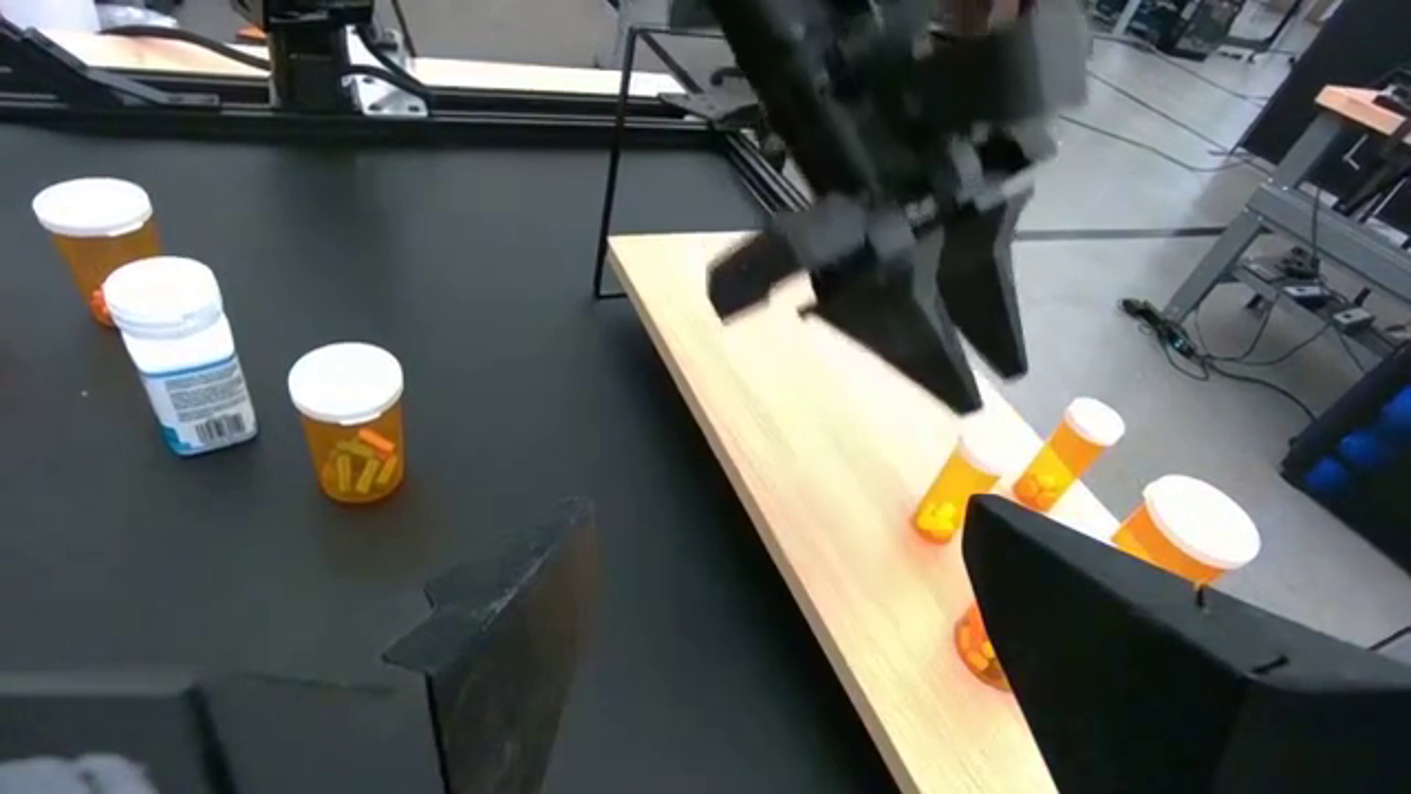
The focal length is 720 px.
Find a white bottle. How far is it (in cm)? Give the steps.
Location: (159, 290)
Edges: (151, 259), (210, 451)
Apparent span = √((210 − 151)² + (451 − 259)²) = 201 px
True span ≈ 9.1 cm
Distance from the camera = focal length × true span ÷ apparent span = 720 × 9.1 ÷ 201 = 32.6 cm
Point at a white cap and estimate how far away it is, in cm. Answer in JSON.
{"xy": [345, 376], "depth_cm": 31.1}
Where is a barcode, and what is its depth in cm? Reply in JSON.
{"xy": [217, 428], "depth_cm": 33.7}
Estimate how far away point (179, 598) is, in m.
0.29
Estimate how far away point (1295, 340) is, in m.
2.61
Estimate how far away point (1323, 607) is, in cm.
164.0
